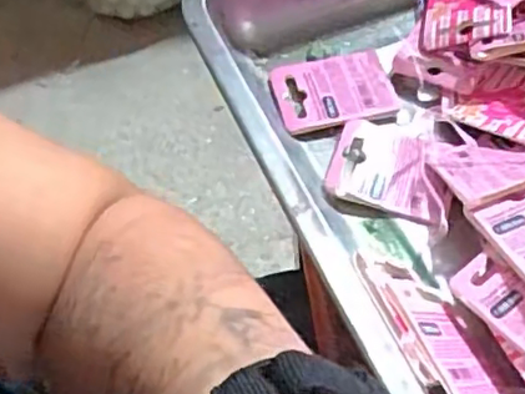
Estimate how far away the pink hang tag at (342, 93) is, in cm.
36.6
